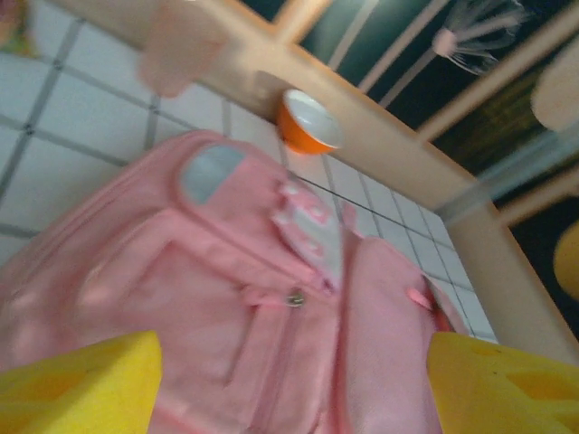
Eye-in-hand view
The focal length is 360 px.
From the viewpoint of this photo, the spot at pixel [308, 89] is 58.2 centimetres away.
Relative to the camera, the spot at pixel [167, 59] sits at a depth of 40.5 centimetres.
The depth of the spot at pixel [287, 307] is 24.9 centimetres.
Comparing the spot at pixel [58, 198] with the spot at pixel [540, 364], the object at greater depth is the spot at pixel [58, 198].
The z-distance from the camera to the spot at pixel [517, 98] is 66.0 centimetres.
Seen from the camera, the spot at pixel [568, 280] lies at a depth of 67.9 centimetres.
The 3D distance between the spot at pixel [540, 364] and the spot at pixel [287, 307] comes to 18.6 centimetres.
